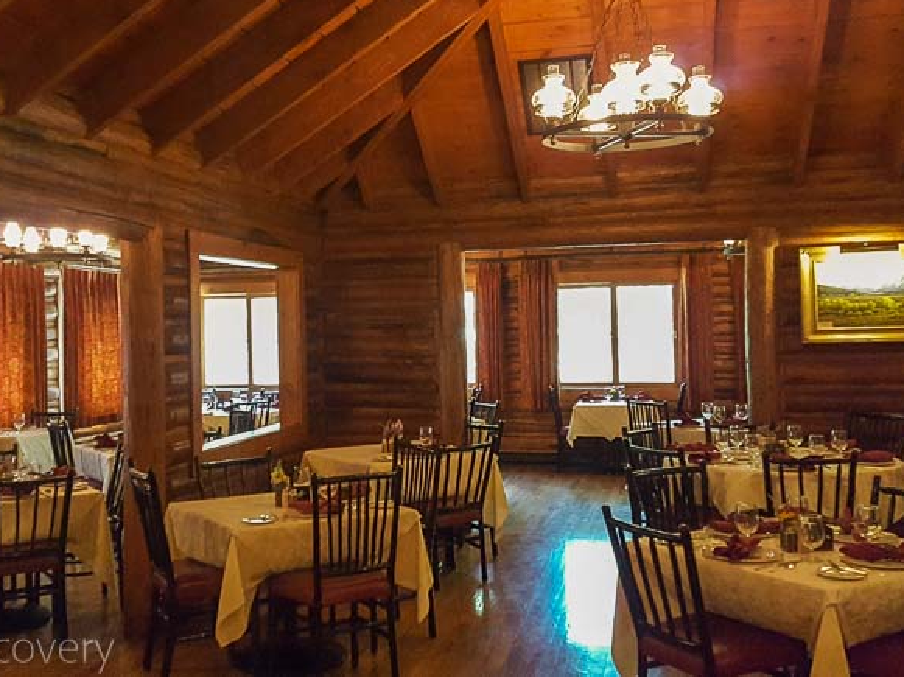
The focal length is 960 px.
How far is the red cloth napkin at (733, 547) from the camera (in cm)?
402.3
